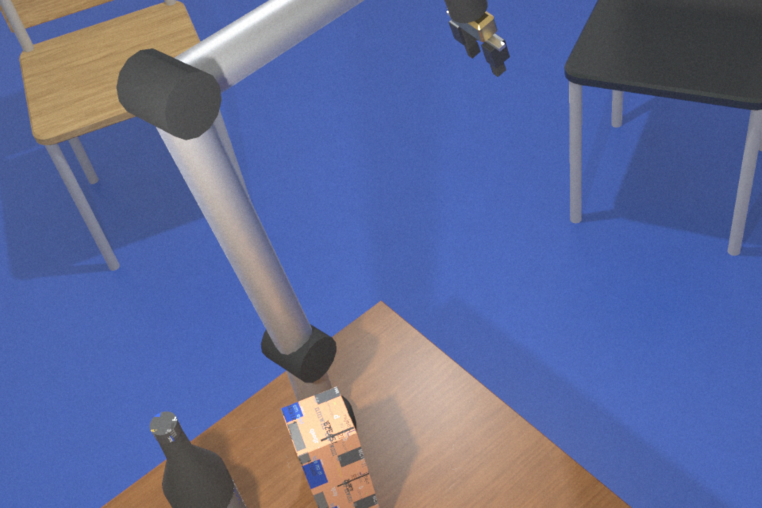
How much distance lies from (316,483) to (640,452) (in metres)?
1.024

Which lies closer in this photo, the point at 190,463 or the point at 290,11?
the point at 290,11

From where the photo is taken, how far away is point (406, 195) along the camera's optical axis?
2551 millimetres

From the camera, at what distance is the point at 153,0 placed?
3438 mm

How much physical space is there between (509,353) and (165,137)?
54.40 inches

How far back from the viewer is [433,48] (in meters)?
2.985

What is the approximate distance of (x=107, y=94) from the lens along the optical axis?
2.264 metres

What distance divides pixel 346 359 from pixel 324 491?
0.324m

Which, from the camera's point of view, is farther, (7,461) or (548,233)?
(548,233)

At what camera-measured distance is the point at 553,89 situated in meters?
2.763

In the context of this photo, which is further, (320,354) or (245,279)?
(320,354)

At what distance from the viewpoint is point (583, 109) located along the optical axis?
2.685m

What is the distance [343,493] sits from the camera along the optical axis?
1.151m

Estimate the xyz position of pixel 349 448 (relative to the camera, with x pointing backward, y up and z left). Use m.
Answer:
(-1.094, -0.222, 0.036)

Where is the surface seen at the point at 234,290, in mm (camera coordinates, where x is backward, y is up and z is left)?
(-2406, -93, 367)

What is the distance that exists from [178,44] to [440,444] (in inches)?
56.41

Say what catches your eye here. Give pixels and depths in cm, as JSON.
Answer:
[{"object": "bottle", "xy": [192, 470], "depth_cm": 107.2}]

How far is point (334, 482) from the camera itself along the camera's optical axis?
1.128 metres
